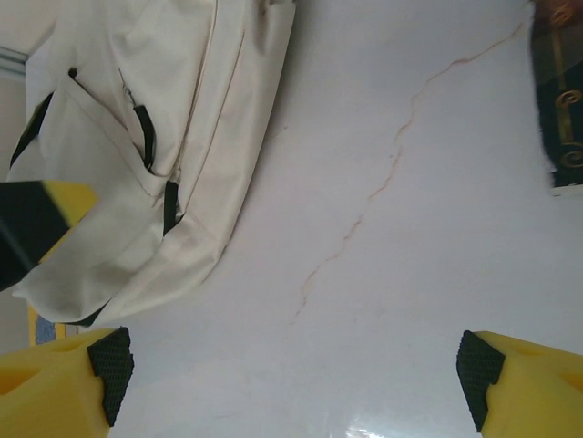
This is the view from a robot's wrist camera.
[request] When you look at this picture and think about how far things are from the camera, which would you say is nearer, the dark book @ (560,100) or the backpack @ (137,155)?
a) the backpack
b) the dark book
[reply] b
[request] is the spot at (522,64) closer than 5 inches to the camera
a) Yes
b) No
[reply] b
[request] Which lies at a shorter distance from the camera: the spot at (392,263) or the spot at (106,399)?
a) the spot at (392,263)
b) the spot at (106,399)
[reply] b
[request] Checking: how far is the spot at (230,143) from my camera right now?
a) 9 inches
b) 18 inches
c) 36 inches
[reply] a
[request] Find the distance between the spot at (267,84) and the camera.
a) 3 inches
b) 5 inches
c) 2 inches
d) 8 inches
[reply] d
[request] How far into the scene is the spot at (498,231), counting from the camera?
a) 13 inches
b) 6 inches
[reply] b
